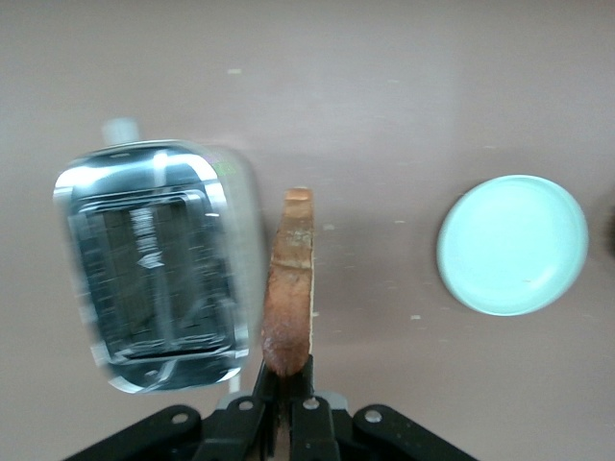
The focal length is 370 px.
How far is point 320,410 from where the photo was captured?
0.374ft

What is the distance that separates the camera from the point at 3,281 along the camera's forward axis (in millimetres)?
567

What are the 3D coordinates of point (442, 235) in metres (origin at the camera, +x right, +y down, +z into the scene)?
(0.183, 0.002, 0.515)

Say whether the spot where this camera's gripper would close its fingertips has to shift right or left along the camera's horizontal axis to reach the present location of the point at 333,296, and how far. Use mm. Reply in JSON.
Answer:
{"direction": "right", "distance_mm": 45}

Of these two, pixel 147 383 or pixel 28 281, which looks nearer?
pixel 147 383

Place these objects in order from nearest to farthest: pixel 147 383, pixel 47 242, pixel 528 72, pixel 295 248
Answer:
pixel 295 248
pixel 147 383
pixel 528 72
pixel 47 242

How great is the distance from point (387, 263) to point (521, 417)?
1.074 feet

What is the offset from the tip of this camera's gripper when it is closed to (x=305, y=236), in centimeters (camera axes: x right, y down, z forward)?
(0.8, -6.1, 0.9)

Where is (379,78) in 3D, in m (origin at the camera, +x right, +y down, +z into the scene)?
(0.091, -0.208, 0.493)

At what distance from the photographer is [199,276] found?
0.366 m

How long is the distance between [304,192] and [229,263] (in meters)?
0.197

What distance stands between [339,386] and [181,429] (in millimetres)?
513

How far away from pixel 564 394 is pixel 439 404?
0.620 ft

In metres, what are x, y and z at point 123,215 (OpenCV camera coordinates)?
(-0.176, -0.018, 0.348)

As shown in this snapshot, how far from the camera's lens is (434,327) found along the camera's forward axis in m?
0.554

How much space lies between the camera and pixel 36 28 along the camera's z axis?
49.8cm

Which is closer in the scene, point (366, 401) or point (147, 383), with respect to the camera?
point (147, 383)

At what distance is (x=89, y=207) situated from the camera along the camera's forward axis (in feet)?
1.135

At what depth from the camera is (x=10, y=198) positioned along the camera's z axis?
0.543 m

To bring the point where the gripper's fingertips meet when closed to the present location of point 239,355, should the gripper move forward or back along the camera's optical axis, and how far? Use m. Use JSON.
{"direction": "forward", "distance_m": 0.213}

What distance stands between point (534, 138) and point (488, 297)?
22.6 centimetres

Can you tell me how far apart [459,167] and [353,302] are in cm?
24.2

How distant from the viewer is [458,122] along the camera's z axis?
499mm

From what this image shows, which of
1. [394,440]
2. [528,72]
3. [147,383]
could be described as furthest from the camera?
[528,72]

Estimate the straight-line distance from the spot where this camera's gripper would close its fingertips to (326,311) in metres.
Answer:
0.396

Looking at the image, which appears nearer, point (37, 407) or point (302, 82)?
point (302, 82)

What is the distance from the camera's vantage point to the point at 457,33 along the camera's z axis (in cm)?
47.9
